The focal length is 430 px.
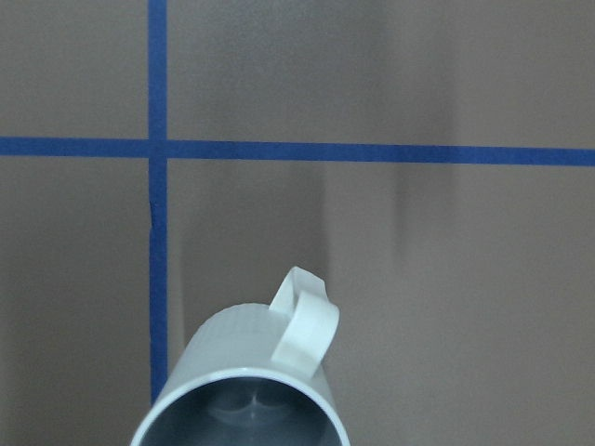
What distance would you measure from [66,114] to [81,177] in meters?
0.034

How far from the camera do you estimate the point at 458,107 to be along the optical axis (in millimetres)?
242

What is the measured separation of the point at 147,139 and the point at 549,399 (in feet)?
0.933

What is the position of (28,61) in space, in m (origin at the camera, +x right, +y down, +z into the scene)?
(-0.143, -0.084, 0.226)

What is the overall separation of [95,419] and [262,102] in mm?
205

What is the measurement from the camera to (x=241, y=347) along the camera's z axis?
17.7 cm

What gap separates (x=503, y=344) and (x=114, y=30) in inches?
11.15

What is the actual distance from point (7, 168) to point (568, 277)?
0.325 m

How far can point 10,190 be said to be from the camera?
23.2cm

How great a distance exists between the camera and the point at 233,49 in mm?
232

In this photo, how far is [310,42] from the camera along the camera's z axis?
23.4cm

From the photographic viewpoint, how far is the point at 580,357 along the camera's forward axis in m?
0.262

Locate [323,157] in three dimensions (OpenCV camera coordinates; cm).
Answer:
(1.4, -3.6, 24.1)

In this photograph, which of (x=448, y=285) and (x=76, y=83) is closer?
(x=76, y=83)

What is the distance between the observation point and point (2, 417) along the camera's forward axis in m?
0.245

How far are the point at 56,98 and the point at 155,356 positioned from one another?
0.152 m

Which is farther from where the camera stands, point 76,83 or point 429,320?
point 429,320

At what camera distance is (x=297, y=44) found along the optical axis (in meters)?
0.233

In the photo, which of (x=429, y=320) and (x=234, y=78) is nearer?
(x=234, y=78)

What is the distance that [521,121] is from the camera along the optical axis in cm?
24.5

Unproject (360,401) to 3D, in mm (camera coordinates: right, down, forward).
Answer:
(37, 108, 257)
